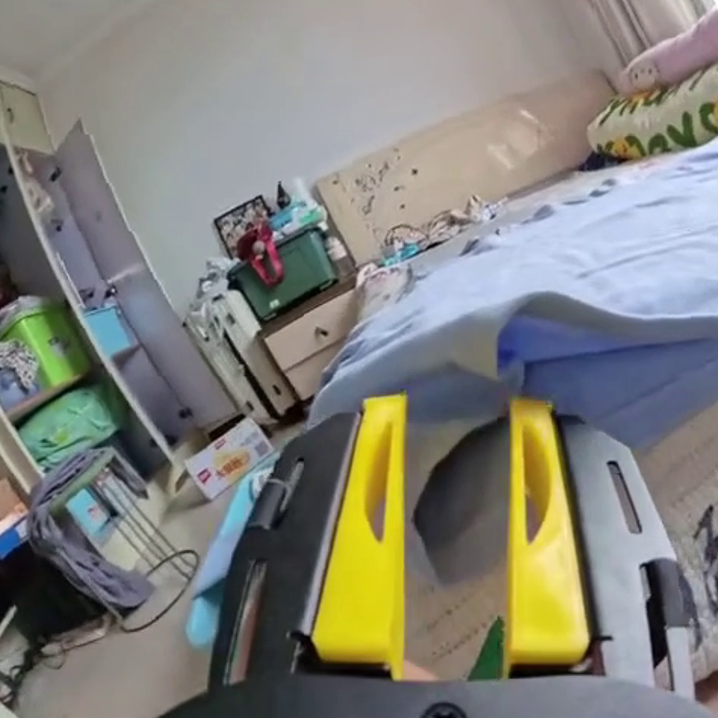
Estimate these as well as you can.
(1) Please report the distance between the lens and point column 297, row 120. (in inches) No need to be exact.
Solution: 120 in.
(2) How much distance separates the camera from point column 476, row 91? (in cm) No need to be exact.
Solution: Around 293 cm.
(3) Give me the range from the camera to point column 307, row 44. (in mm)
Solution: 2869 mm from the camera.
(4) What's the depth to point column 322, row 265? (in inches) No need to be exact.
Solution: 115 in from the camera.
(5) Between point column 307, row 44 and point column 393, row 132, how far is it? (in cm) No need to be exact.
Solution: About 103 cm.
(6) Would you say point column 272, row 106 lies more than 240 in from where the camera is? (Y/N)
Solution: N
